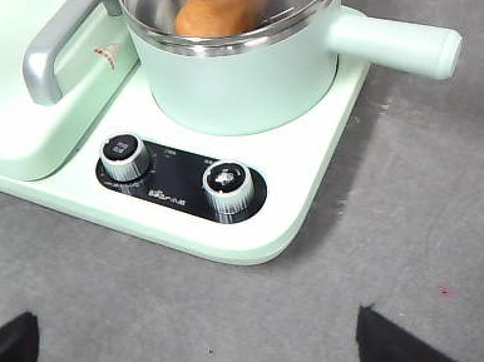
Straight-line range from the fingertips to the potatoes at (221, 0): 311 mm.
